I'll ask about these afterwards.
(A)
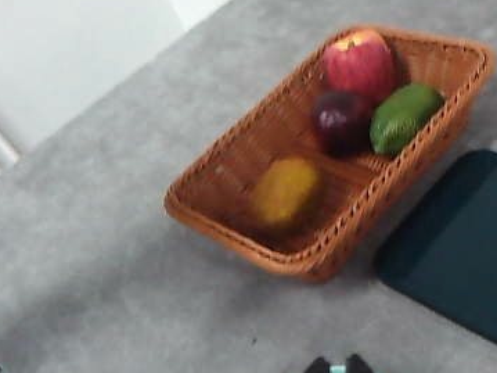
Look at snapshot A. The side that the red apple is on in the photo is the right.
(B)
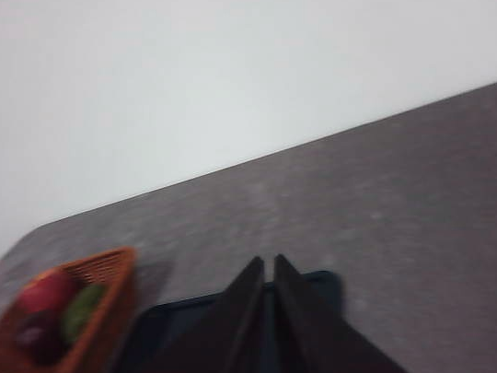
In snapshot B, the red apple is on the left.
